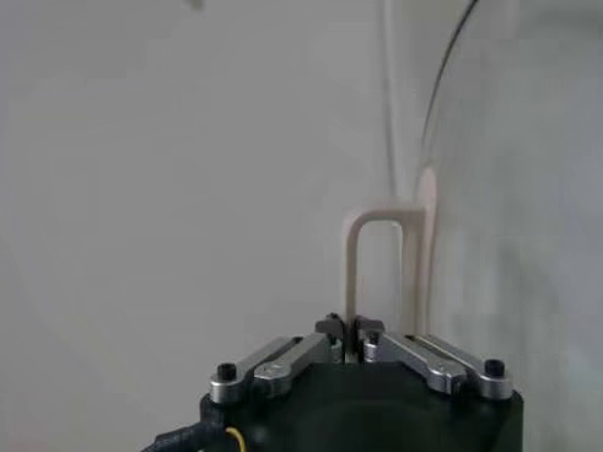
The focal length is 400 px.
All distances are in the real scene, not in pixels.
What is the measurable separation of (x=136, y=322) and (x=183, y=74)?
1.230ft

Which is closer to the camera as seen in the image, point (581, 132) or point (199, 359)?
point (581, 132)

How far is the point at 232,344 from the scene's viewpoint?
63.3 cm

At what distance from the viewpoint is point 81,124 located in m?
0.589

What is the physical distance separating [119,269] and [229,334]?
191 millimetres

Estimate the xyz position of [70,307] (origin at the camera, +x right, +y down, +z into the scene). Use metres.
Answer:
(-0.351, 0.125, 0.633)

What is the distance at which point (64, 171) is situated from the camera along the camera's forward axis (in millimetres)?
600

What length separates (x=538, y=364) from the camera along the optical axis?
216 mm

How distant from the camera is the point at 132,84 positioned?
57.7 centimetres

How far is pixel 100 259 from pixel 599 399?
626 millimetres

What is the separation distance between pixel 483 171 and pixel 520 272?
0.248 ft

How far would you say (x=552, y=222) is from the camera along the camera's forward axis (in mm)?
192

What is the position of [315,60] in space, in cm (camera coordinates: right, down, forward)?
(2.0, -22.9, 56.1)

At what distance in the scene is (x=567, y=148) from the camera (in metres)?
0.173

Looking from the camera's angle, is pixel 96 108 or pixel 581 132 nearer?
pixel 581 132

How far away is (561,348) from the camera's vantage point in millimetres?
192

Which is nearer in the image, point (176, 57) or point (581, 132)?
point (581, 132)

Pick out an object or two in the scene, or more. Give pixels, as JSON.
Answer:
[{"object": "glass", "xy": [569, 221]}]
